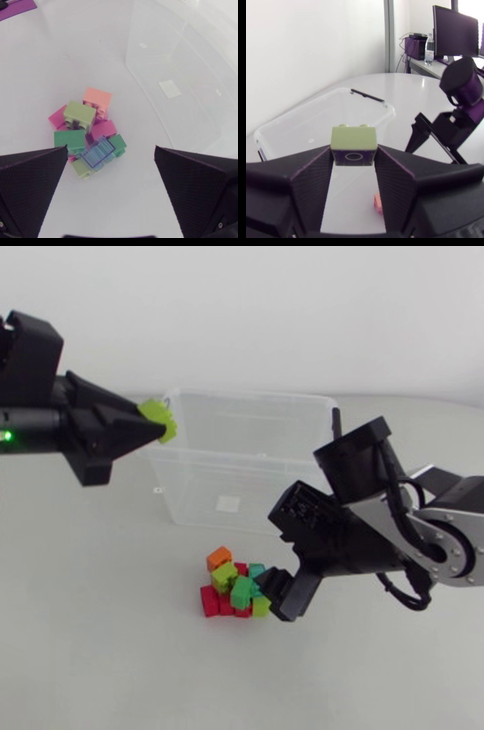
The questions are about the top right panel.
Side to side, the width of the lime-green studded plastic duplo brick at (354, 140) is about 2.9 centimeters.
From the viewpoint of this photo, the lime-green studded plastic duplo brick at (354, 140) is 9.3 centimeters away.
